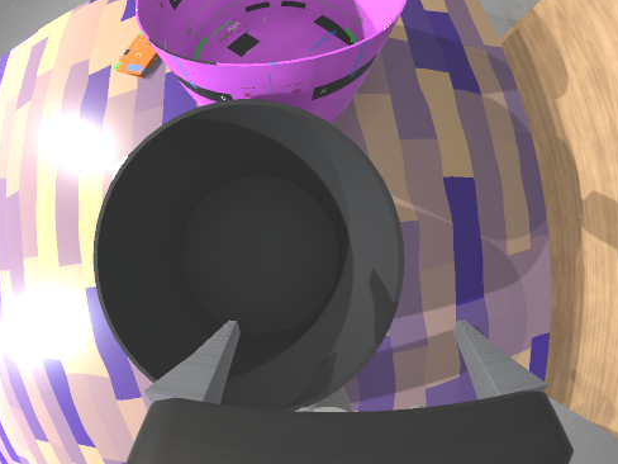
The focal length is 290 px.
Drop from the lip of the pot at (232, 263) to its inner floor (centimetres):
9.4
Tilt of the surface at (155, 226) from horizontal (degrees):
78
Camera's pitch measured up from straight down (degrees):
4
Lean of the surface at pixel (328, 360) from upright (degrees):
6
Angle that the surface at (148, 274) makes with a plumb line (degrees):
11
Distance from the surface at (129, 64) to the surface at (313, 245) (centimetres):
26.7
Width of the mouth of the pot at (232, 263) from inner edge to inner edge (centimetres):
16.0
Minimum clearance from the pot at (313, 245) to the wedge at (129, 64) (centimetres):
14.1
